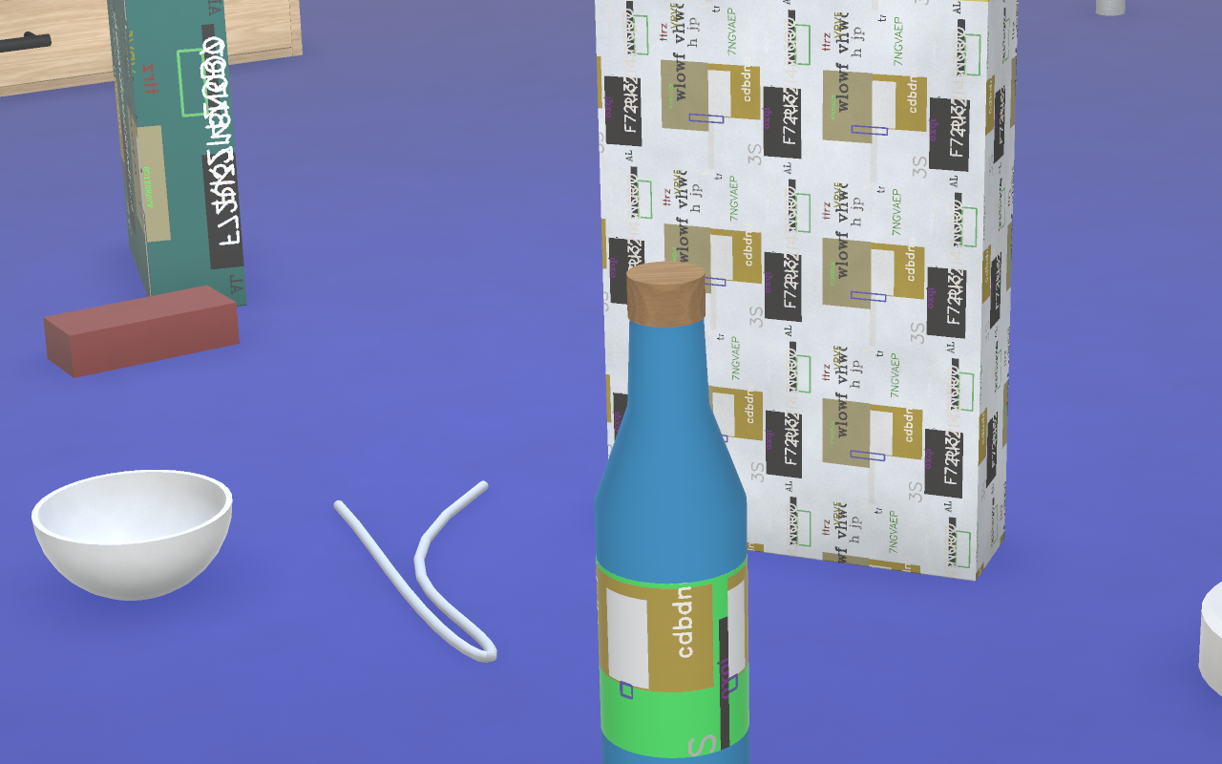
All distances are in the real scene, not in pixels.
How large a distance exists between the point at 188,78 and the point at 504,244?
0.925ft

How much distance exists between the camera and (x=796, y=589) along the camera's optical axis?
1279 mm

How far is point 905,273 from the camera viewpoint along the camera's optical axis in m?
1.244

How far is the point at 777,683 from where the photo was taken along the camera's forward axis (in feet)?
3.880

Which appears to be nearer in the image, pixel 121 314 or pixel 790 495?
pixel 790 495

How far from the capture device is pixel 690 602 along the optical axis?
39.78 inches

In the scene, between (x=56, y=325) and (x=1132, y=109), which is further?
(x=1132, y=109)

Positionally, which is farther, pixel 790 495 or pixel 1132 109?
pixel 1132 109

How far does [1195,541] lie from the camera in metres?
1.323

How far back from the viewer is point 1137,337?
162.6 centimetres

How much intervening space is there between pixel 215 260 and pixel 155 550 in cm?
49.6

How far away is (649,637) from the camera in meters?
1.016

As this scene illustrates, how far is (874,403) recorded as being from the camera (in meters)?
1.272

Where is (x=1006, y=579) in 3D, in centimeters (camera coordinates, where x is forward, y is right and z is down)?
(128.4, 19.4, 9.7)

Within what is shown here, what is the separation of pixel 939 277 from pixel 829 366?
0.075 m

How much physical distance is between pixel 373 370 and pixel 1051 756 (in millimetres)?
621

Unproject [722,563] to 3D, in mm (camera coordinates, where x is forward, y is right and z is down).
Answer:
(1012, 43, 70)
